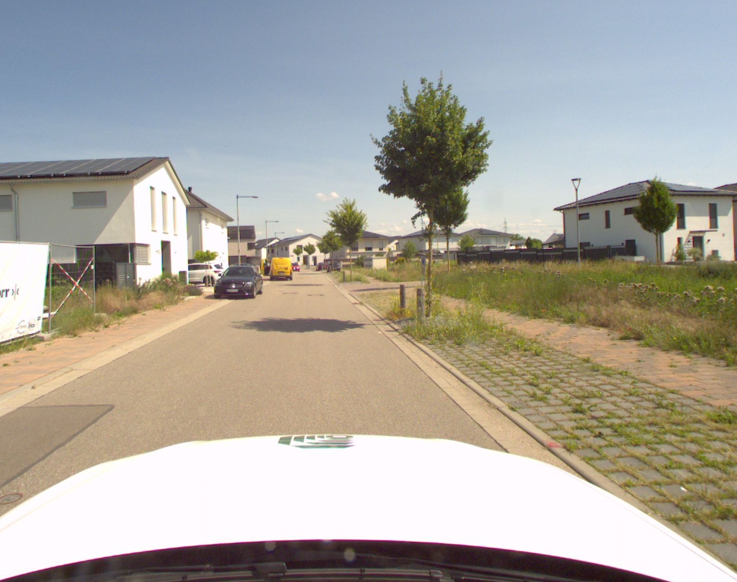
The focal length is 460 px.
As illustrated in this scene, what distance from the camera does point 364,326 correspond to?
36.0 feet

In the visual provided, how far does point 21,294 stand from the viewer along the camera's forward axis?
7729 mm

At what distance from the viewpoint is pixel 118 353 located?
25.2 ft

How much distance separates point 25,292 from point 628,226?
4955 centimetres

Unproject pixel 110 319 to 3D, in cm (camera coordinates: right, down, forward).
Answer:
(-685, 77, 1144)

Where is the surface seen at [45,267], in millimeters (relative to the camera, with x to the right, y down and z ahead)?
(-6503, -454, 8451)

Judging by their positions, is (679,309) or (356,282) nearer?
(679,309)

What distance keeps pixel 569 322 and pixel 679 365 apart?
12.4 feet

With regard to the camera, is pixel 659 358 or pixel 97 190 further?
pixel 97 190

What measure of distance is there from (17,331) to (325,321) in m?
6.78

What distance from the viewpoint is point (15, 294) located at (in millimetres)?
7506

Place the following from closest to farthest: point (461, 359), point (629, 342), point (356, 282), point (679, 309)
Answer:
point (461, 359) < point (629, 342) < point (679, 309) < point (356, 282)

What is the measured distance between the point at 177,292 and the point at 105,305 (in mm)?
5002

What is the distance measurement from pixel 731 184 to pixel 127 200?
208ft

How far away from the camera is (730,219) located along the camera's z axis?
46.5 metres

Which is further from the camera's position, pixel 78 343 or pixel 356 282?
pixel 356 282

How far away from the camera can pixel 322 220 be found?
31589 millimetres

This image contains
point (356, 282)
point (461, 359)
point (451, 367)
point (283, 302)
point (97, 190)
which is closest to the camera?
point (451, 367)

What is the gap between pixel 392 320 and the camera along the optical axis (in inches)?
472

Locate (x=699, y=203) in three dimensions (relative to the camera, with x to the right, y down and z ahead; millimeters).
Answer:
(29128, -7837, 44912)

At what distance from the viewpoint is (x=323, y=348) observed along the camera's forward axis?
821cm

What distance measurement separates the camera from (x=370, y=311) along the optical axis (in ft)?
47.5

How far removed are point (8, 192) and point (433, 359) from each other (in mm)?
22149
